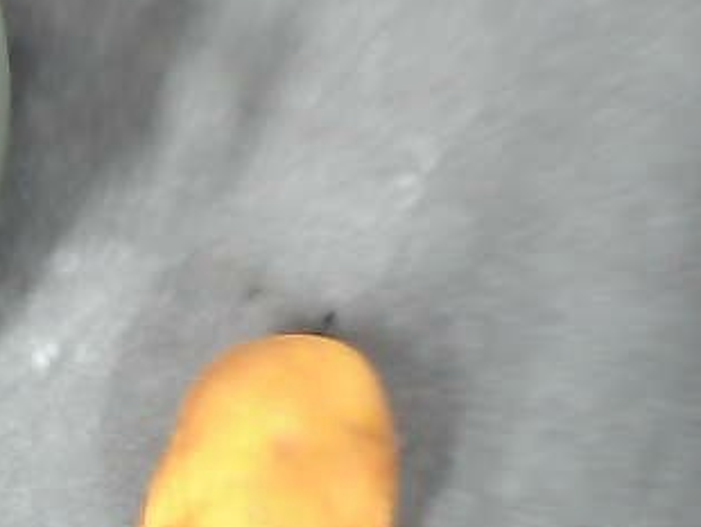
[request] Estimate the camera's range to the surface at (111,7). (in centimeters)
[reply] approximately 33.3 centimeters
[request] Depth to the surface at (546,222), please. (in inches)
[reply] approximately 12.1 inches
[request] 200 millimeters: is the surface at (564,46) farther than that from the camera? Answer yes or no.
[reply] yes
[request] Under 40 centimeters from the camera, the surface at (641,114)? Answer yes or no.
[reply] yes
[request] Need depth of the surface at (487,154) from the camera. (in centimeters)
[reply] approximately 31.5 centimeters
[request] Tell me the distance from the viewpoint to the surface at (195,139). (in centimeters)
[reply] approximately 31.9 centimeters
